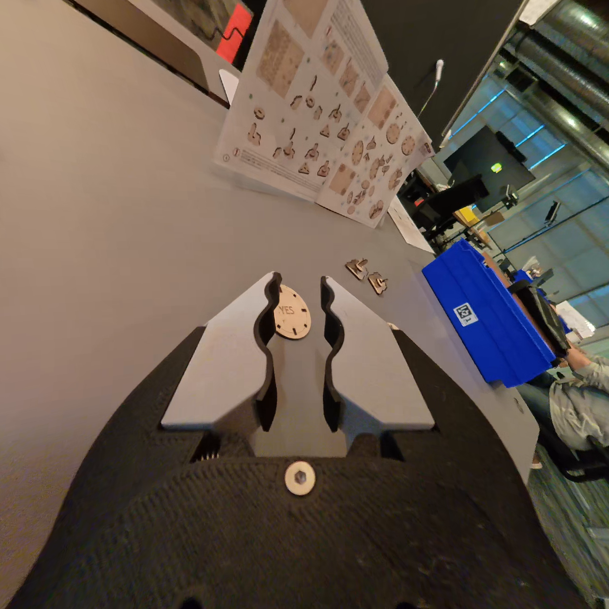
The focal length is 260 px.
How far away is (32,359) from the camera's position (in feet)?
0.346

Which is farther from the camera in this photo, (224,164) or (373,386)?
(224,164)

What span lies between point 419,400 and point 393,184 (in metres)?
0.477

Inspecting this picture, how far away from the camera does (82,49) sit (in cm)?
21.7

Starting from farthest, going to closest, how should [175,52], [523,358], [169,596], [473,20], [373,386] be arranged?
[523,358] > [473,20] > [175,52] > [373,386] > [169,596]

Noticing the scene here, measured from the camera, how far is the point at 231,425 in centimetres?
6.5

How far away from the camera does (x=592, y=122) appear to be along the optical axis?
427.0 centimetres

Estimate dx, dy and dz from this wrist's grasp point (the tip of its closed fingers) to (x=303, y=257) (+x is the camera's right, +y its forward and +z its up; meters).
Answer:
(-0.001, 0.131, 0.038)

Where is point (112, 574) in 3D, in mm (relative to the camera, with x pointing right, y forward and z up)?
(-29, 39, -41)

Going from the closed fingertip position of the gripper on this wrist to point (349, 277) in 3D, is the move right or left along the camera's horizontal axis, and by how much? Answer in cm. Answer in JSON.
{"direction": "right", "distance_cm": 5.8}

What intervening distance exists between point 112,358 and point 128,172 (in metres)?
0.140

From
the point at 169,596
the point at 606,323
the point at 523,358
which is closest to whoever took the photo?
the point at 169,596

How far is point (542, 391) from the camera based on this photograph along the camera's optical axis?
1570mm

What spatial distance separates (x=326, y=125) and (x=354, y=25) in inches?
3.17

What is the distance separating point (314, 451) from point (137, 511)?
0.145 meters

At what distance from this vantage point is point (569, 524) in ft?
7.654

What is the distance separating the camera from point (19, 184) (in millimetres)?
134

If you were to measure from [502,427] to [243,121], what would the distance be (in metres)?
0.571

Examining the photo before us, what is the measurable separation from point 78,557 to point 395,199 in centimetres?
91.7

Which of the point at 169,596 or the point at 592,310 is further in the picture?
the point at 592,310

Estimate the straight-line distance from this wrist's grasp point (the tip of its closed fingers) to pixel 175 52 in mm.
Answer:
391

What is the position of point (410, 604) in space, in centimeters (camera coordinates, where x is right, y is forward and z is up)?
(1.5, 3.7, -4.3)

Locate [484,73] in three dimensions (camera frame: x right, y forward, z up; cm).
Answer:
(31.0, 44.1, 39.9)

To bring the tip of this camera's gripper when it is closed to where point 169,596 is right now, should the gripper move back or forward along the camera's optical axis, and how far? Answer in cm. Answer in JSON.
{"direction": "back", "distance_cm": 11.5}

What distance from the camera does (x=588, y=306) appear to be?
4965 millimetres

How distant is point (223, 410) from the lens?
0.218 feet
